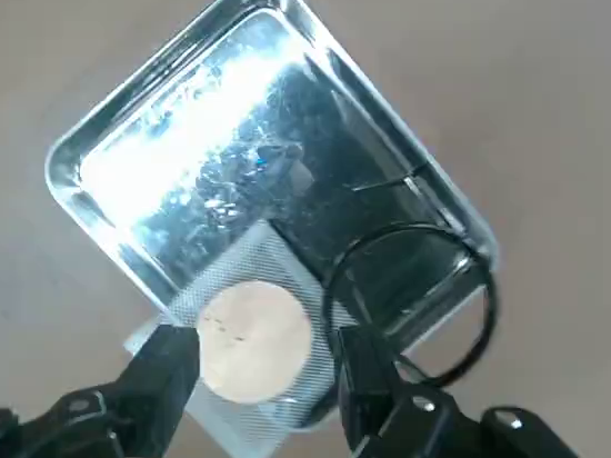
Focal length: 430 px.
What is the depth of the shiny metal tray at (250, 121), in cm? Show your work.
True span ≈ 20.8 cm
Edges: (154, 302), (387, 102)
Apparent span = √((387 − 154)² + (302 − 102)²) = 307 px
Distance from the camera = focal length × true span ÷ apparent span = 430 × 20.8 ÷ 307 = 29.1 cm
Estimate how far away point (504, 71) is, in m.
0.308
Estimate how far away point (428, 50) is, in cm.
30.3
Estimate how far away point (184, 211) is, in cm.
30.3
